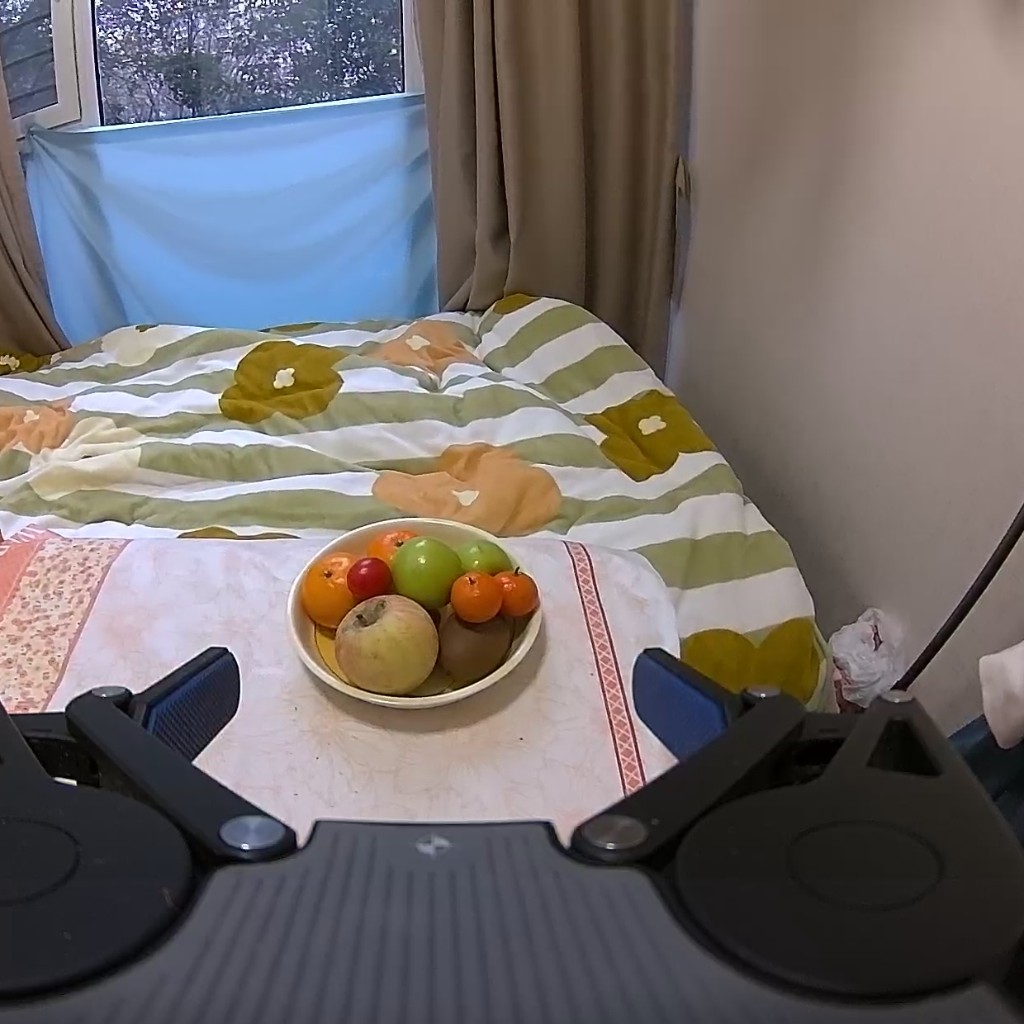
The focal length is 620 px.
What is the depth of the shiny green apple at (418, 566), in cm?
46.7
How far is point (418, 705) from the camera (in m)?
0.406
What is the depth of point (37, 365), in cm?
143.4
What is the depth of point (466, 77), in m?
1.115
